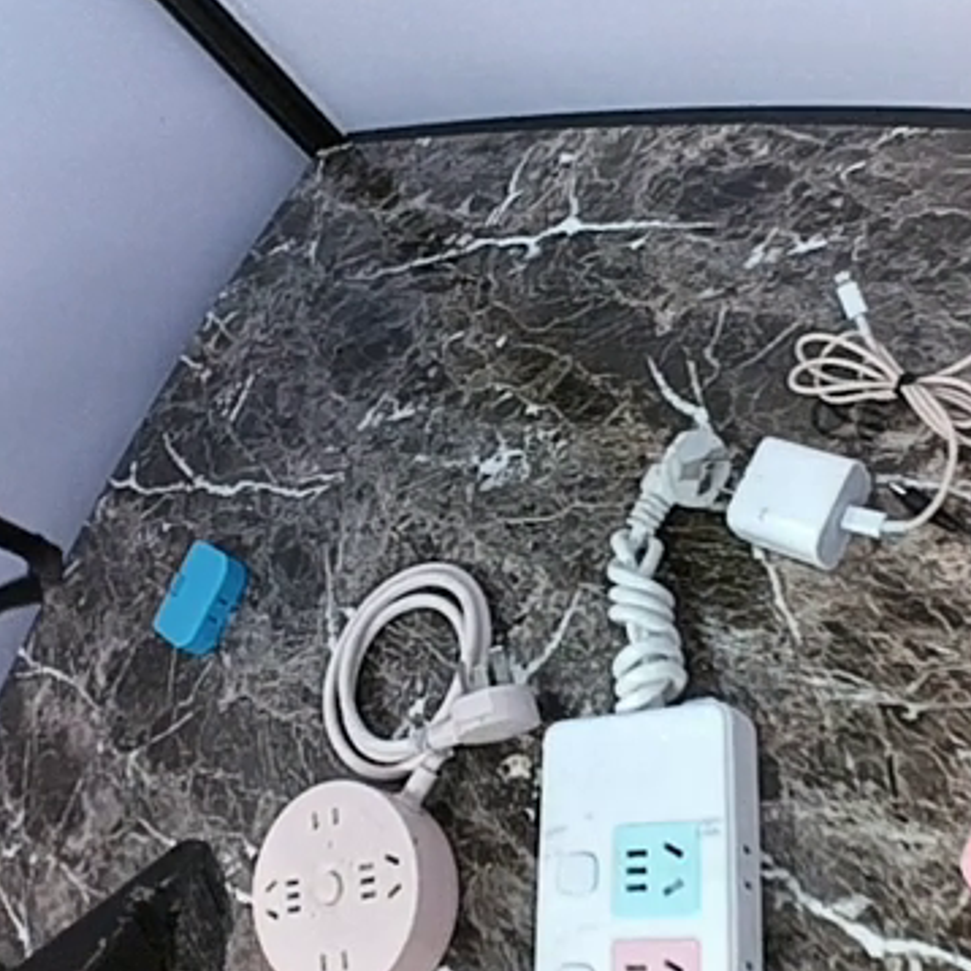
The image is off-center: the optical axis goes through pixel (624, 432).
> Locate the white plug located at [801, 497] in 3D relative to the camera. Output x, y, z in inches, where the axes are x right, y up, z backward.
(2.7, -1.0, -13.9)
